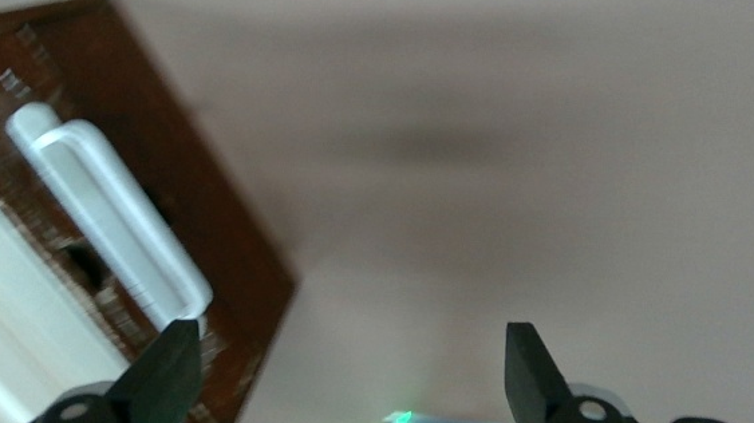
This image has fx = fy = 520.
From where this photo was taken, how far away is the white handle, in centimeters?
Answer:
about 37.3cm
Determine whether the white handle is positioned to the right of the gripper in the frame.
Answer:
no
